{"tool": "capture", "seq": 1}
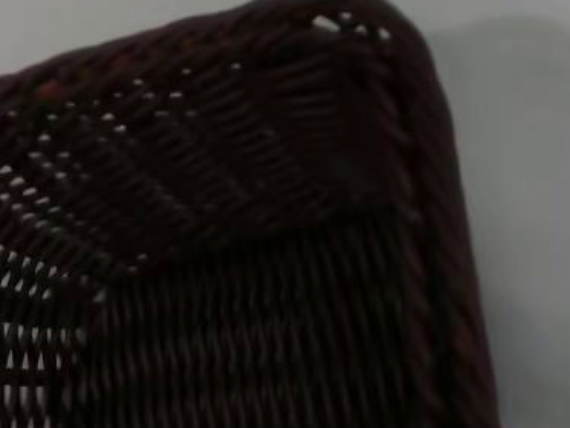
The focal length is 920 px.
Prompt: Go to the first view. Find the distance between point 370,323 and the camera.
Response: ~328 mm

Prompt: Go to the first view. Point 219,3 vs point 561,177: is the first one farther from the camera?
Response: yes

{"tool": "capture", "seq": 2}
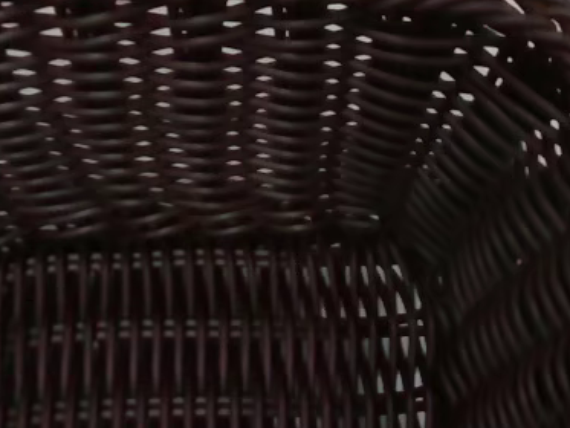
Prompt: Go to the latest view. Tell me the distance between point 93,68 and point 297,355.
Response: ~115 mm

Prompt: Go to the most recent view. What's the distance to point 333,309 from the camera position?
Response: ~308 mm

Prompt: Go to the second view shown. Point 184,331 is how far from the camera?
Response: ~301 mm

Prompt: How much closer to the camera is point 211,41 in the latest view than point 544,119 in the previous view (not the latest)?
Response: 85 mm

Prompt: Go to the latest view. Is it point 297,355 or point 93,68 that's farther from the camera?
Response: point 297,355

